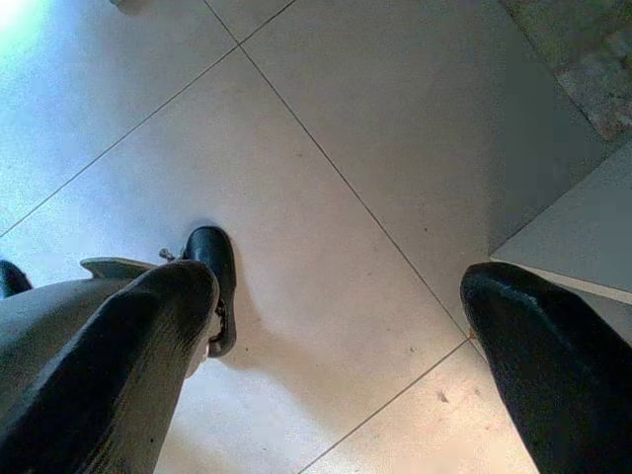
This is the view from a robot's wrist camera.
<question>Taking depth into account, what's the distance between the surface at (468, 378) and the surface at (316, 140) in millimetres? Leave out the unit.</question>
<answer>469</answer>
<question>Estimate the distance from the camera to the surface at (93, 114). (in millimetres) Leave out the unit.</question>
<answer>583</answer>
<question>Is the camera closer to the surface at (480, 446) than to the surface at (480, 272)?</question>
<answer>Nope</answer>
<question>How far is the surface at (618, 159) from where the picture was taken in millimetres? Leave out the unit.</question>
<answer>614</answer>
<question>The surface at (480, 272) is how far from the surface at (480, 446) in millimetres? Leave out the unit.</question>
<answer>739</answer>
